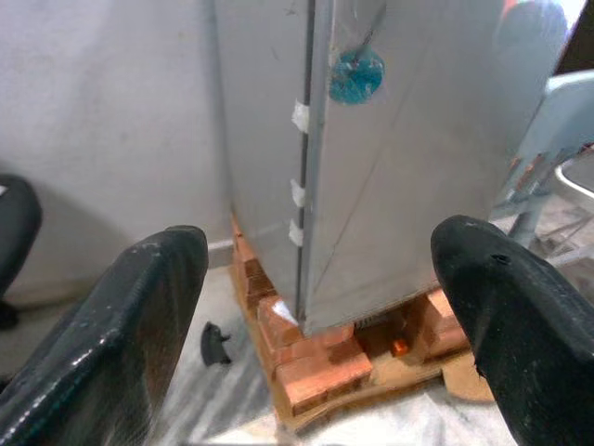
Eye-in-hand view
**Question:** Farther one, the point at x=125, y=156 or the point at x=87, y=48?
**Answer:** point at x=125, y=156

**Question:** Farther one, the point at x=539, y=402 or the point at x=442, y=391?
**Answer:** point at x=442, y=391

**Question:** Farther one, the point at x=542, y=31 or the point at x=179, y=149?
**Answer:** point at x=179, y=149

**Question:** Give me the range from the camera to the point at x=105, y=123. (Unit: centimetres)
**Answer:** 83.4

